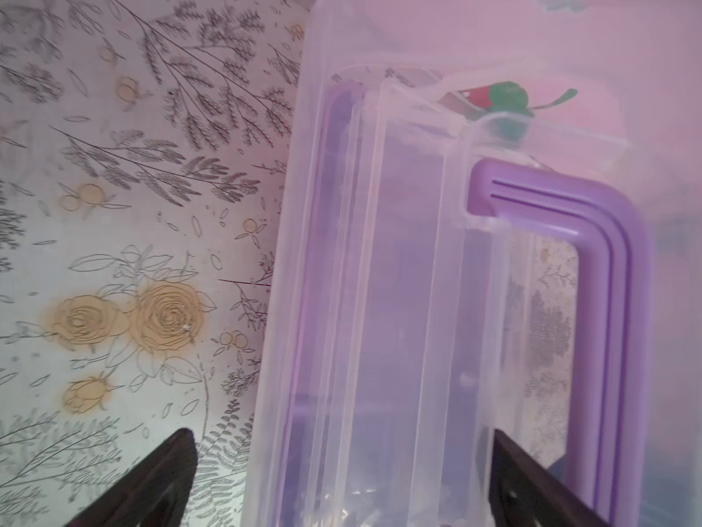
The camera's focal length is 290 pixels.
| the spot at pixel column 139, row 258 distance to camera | 17.7 cm |
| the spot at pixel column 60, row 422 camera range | 15.5 cm |
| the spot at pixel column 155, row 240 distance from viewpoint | 18.2 cm |
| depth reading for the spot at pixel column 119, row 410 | 16.9 cm |
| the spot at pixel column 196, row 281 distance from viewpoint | 19.3 cm |
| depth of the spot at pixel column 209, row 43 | 20.2 cm |
